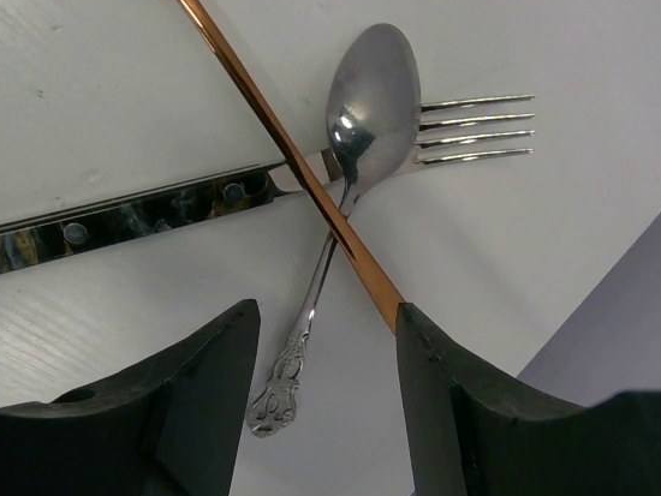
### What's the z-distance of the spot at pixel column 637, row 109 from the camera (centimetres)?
The depth is 21.9 cm.

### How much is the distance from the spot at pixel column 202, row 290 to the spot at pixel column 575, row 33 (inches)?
About 7.1 in apart.

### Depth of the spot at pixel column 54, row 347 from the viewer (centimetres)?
That's 15.4 cm.

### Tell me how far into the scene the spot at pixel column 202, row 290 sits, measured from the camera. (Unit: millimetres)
Estimated at 167 mm.

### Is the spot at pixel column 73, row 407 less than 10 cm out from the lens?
yep

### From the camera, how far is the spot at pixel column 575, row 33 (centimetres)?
Close to 18.9 cm.

